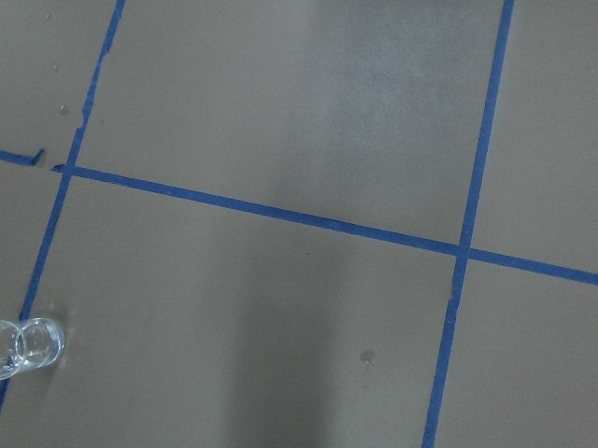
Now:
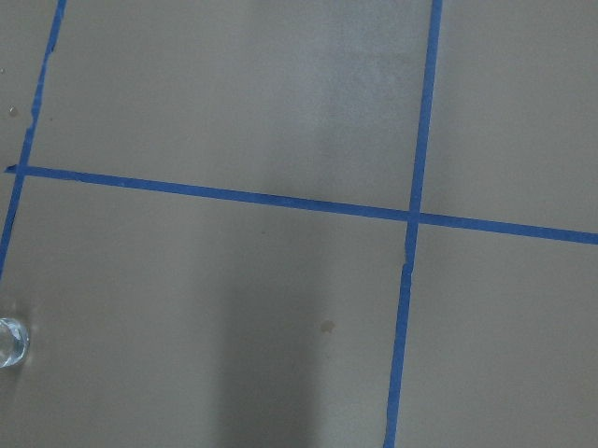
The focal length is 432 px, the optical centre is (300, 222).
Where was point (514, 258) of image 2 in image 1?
[564, 302]
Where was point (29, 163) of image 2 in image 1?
[76, 164]
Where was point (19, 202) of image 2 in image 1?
[64, 201]
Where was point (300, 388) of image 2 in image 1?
[334, 416]
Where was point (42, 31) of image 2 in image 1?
[98, 31]
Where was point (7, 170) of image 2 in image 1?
[53, 168]
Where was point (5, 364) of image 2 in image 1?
[41, 364]
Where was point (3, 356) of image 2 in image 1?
[40, 355]
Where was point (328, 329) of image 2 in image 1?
[367, 358]
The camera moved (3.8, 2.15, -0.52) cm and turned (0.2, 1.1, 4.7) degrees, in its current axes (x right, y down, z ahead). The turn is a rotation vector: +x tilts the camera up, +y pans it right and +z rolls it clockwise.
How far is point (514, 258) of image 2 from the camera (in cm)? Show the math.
Same point in image 1: (564, 302)
Lens distortion: small
Without the rotation = (564, 302) rotated by (-0.2, -1.1, -4.7) degrees = (559, 281)
Parallax in x = 559 - 514 = 45 px
Pixels from centre = 559 - 300 = 259 px
Depth = (focal length * move right - pixels from centre * move ahead) / parallax = (432 * 3.8 - 259 * (-0.52)) / 45 = (1641.6 - (-134.68)) / 45 = 1776.28 / 45 = 39.5 cm
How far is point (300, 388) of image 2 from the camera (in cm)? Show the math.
Same point in image 1: (334, 416)
Lens distortion: small
Without the rotation = (334, 416) rotated by (-0.2, -1.1, -4.7) degrees = (342, 414)
Parallax in x = 342 - 300 = 42 px
Pixels from centre = 342 - 300 = 42 px
Depth = (focal length * move right - pixels from centre * move ahead) / parallax = (432 * 3.8 - 42 * (-0.52)) / 42 = (1641.6 - (-21.84)) / 42 = 1663.44 / 42 = 39.6 cm
